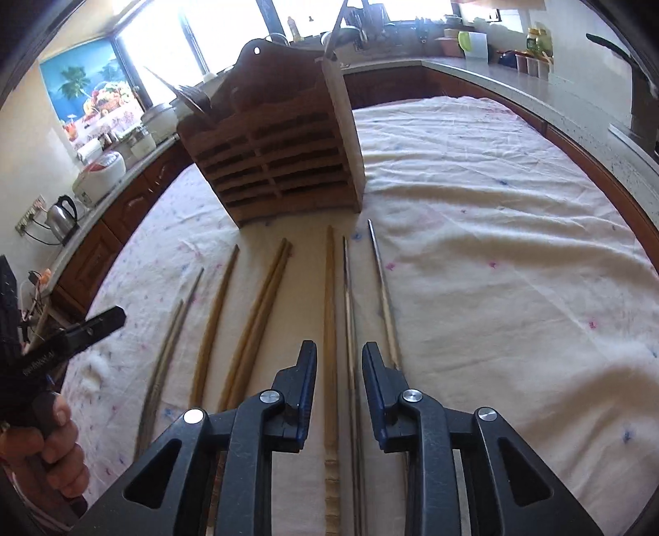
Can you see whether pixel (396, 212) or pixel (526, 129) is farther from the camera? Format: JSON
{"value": "pixel (526, 129)"}
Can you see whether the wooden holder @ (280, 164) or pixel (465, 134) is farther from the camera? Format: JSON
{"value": "pixel (465, 134)"}
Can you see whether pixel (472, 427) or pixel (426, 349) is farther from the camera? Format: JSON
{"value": "pixel (426, 349)"}
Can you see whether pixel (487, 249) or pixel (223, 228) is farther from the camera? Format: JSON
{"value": "pixel (223, 228)"}
